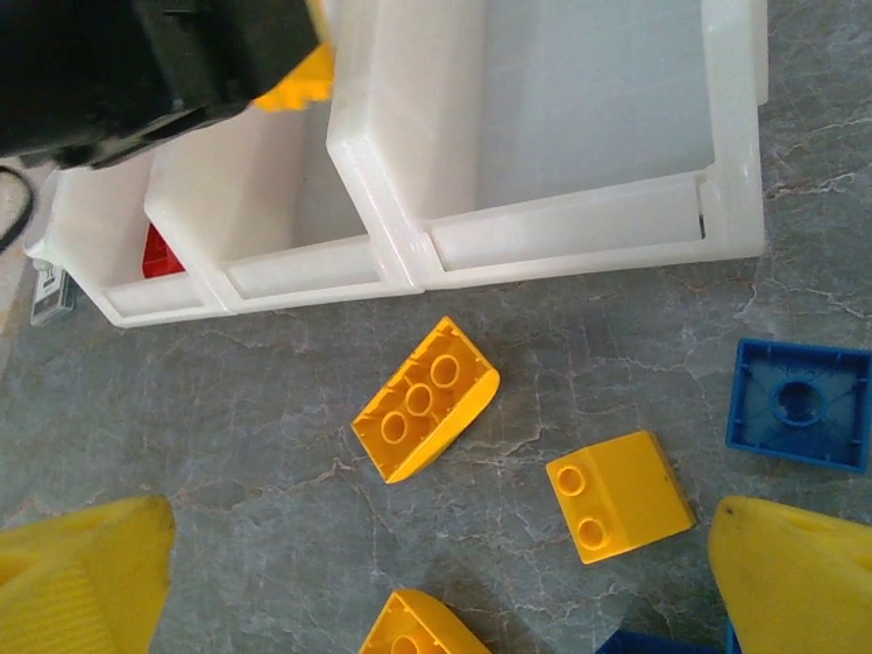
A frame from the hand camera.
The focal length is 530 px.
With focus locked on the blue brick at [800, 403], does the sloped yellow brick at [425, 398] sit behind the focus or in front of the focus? behind the focus
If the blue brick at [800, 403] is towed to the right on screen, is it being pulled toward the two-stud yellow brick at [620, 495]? no
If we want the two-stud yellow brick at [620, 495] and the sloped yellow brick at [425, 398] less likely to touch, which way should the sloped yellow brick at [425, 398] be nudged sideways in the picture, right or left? left
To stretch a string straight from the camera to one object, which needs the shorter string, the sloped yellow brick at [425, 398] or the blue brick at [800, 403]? the blue brick
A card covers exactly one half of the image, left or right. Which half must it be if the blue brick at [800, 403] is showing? left
